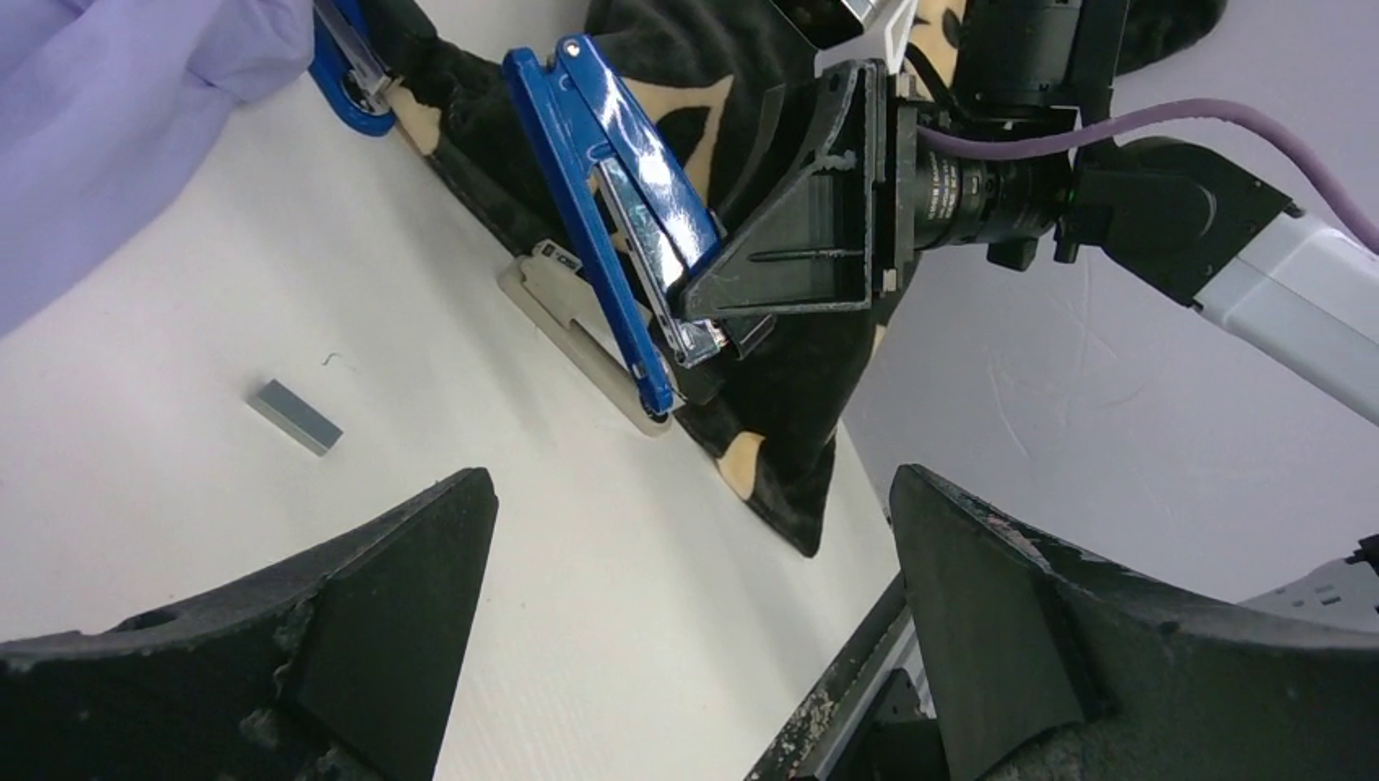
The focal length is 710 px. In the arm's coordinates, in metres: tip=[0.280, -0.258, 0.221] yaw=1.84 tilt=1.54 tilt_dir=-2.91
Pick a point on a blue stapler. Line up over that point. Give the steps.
Blue stapler: pixel (591, 130)
Where the gripper would land: (283, 674)
Offset right in the image ≈ -0.007 m (measured parallel to the ground, though from here the point appears right of the landing spot)
Offset up in the image ≈ 0.169 m
Image right, in the arm's axes = (cos(yaw), sin(yaw)) = (cos(1.84), sin(1.84)) = (-0.266, 0.964)
Image up, in the arm's axes = (-sin(yaw), cos(yaw)) = (-0.964, -0.266)
Move = offset right × image right + offset up × image up = -0.007 × (-0.266, 0.964) + 0.169 × (-0.964, -0.266) = (-0.161, -0.052) m
New position = tip + move = (0.280, -0.258) + (-0.161, -0.052) = (0.119, -0.310) m
Length of the move = √((-0.161)² + (-0.052)²) = 0.169 m
Lined up before moving (within 0.02 m)? 0.169 ≥ 0.02, so no
